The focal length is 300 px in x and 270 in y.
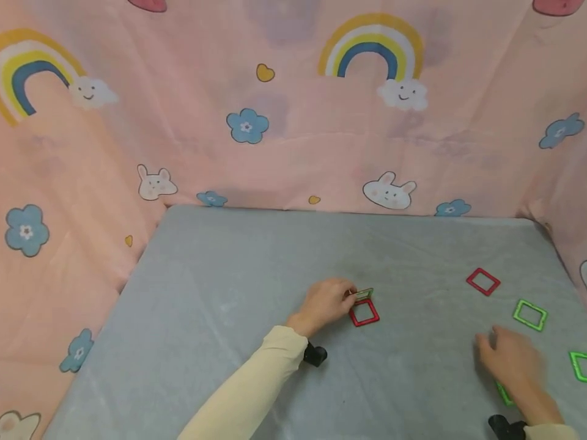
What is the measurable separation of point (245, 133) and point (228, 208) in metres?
0.300

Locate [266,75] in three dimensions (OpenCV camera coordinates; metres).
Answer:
(-0.048, -0.292, 0.544)

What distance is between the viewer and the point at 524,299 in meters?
0.596

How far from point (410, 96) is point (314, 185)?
310 millimetres

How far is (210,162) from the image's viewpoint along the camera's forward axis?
2.357 feet

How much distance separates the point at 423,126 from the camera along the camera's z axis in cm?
58.7

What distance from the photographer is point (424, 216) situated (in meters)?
0.754

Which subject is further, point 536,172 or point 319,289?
point 536,172

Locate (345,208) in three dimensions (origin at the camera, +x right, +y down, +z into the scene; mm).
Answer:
(139, -35, 781)

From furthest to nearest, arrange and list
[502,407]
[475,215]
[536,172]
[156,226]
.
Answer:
[156,226], [475,215], [536,172], [502,407]

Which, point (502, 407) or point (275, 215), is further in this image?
point (275, 215)

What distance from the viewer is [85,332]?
0.605 metres

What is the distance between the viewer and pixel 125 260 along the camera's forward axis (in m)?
0.723

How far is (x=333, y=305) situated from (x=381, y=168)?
37.0 centimetres

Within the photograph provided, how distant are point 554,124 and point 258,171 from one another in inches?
24.48

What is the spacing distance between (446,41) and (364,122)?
0.654ft

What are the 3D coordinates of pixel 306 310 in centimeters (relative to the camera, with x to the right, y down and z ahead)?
(2.4, 17.5, 51.7)

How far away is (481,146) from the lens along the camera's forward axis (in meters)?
0.594

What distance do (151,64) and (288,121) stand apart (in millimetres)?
272

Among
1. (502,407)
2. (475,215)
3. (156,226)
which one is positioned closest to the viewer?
(502,407)

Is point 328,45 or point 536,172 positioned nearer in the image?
point 328,45

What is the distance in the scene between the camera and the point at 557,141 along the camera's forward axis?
0.557m

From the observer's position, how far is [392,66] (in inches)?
19.80
